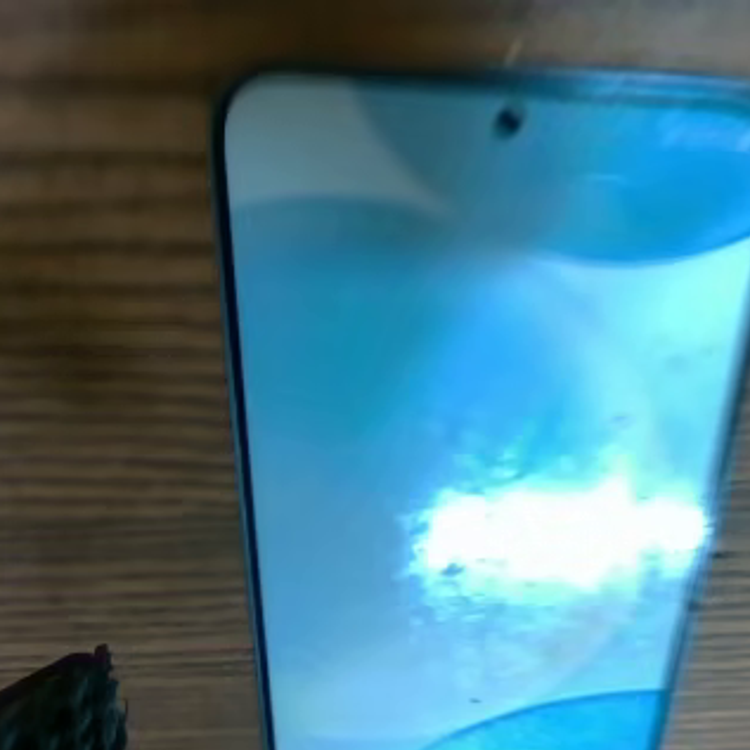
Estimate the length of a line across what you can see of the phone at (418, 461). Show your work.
True span ≈ 8.0 cm
Opposite edges: (240, 461), (727, 461)
Apparent span = 727 - 240 = 487 px
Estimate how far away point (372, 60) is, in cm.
10.0
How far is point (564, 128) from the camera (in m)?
0.103
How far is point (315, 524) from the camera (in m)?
0.130
